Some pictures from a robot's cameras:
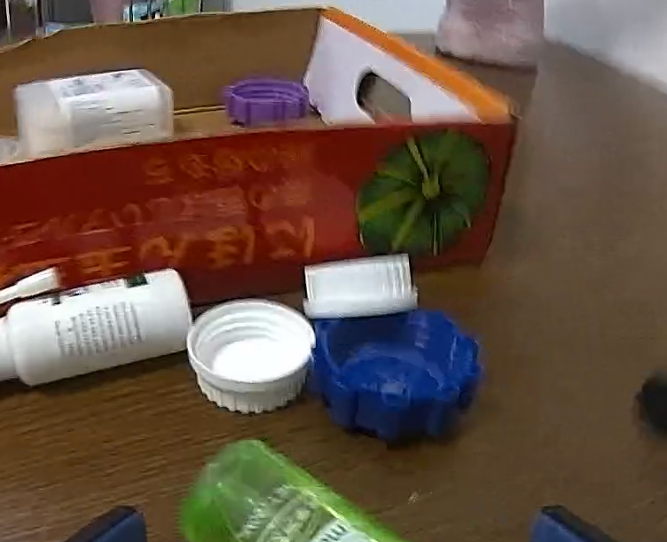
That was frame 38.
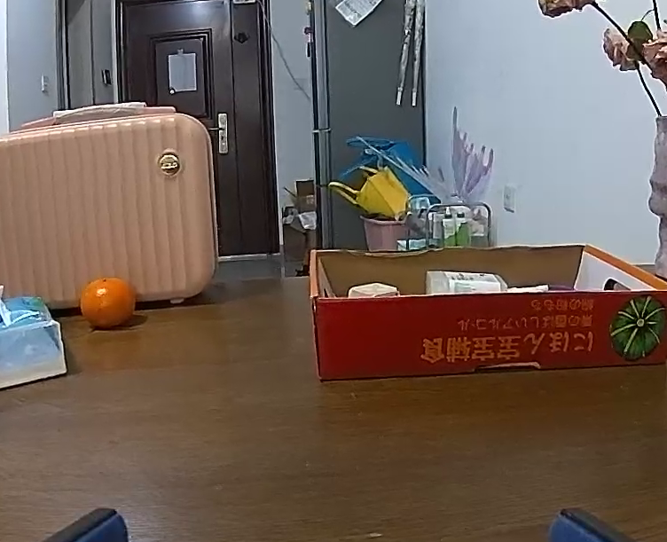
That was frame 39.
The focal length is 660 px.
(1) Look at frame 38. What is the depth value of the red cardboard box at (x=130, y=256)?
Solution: The depth is 22.5 centimeters.
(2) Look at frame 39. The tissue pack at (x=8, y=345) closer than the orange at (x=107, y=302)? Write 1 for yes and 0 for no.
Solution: 1
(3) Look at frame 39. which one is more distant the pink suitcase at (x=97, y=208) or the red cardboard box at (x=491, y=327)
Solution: The pink suitcase, it's more distant.
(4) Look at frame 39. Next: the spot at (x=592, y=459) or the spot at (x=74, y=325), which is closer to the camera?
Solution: The spot at (x=592, y=459) is in front.
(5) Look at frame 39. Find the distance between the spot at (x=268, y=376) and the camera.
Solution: The spot at (x=268, y=376) sits about 56.2 centimeters away.
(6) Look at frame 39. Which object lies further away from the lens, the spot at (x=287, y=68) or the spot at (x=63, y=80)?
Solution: It would be the spot at (x=287, y=68).
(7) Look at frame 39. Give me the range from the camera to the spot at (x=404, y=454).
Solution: It's about 41.3 centimeters away.
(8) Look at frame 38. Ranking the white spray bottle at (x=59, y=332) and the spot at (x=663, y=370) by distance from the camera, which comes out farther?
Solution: It's the spot at (x=663, y=370).
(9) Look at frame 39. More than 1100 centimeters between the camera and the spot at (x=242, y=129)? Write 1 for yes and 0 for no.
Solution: 0
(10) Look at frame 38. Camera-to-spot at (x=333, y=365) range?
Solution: Depth: 19.4 centimeters.
